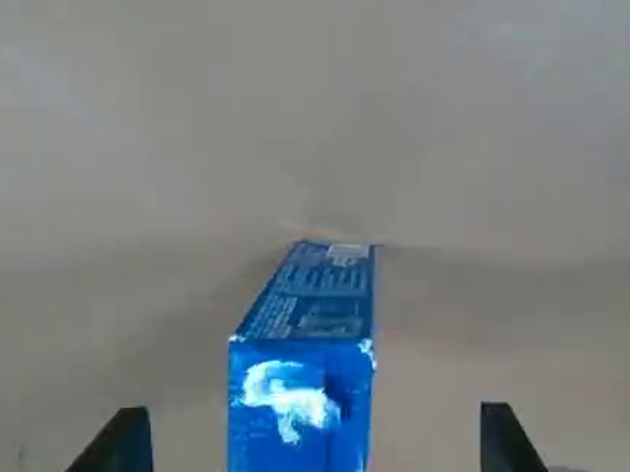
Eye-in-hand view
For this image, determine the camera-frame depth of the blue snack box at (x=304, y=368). 8.5 in
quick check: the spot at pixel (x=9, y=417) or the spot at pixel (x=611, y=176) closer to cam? The spot at pixel (x=611, y=176)
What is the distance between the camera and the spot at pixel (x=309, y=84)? 14.4 in
